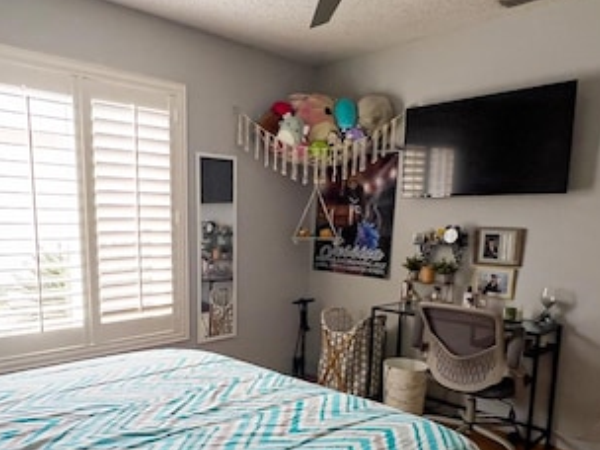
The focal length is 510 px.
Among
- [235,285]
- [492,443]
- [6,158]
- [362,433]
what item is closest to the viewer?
[362,433]

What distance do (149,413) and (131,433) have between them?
0.43 ft

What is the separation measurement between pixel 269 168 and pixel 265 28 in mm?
914

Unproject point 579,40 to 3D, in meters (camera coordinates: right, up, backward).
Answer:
(1.43, 0.92, -3.01)

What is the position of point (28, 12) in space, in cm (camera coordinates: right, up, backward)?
(-136, 103, -259)

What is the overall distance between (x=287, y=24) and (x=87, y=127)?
1.35 m

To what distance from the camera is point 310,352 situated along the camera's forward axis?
13.5 ft

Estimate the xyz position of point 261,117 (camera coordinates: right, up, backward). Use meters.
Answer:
(-0.30, 0.72, -3.75)

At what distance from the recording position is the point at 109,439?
1208 millimetres

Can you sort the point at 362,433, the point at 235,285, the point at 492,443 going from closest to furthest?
the point at 362,433, the point at 492,443, the point at 235,285

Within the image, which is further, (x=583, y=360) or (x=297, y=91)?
(x=297, y=91)

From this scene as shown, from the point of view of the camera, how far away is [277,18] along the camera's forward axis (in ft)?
10.5

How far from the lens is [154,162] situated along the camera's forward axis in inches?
122

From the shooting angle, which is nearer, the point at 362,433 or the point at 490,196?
the point at 362,433

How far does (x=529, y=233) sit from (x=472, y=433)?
4.00ft

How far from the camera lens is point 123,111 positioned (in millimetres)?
2966

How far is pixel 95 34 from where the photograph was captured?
2.85 meters

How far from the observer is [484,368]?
2.65 m

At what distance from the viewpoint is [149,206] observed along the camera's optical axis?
3062 mm

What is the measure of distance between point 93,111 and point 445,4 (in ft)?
6.55

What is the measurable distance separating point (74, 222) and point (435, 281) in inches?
88.8

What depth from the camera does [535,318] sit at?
9.89ft
